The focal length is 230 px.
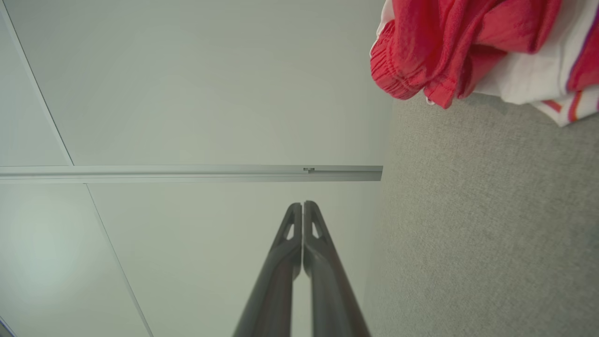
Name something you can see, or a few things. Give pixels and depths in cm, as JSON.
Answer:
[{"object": "garment", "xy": [449, 51], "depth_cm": 13.1}]

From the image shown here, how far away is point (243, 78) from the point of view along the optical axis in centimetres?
62.7

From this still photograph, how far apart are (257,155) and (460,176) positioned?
0.595 meters

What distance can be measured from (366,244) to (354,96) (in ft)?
1.731

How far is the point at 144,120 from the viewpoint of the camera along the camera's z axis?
0.678 metres

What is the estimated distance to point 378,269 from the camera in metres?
0.413

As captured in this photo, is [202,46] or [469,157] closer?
[469,157]

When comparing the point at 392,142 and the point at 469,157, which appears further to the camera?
the point at 392,142

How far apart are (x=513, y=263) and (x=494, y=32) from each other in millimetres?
137

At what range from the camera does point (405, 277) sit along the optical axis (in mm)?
294

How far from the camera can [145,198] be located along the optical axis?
0.804 m

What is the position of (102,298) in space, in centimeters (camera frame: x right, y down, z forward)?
(-91.5, 53.3, 104.6)

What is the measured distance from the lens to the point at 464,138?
0.188 m

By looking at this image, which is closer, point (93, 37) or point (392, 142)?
point (392, 142)

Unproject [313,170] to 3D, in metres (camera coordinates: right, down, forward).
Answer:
(0.051, -0.050, 0.754)

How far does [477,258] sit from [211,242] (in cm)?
86.3

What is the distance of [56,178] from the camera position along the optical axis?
762 millimetres

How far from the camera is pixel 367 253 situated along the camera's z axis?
0.874 m
